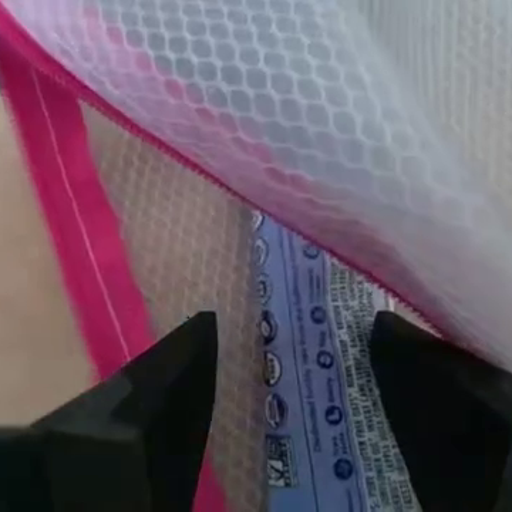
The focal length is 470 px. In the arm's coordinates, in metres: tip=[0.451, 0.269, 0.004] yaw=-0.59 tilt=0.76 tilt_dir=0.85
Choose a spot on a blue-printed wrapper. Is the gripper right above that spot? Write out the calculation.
Blue-printed wrapper: at (300, 384)
Where the gripper would land: (296, 335)
Offset right in the picture ≈ 0.001 m
Offset up in the picture ≈ -0.011 m
Picture right, in the arm's axes = (cos(yaw), sin(yaw)) = (cos(-0.59), sin(-0.59)) = (0.831, -0.556)
Picture up, in the arm's axes = (-sin(yaw), cos(yaw)) = (0.556, 0.831)
Move = offset right * picture right + offset up * picture up = 0.001 * (0.831, -0.556) + (-0.011) * (0.556, 0.831) = (-0.005, -0.010) m
New position = tip + move = (0.451, 0.269) + (-0.005, -0.010) = (0.446, 0.259) m
Length of the move = sqrt((-0.005)^2 + (-0.010)^2) = 0.011 m
Lined up (within 0.02 m)? 0.011 < 0.02, so yes
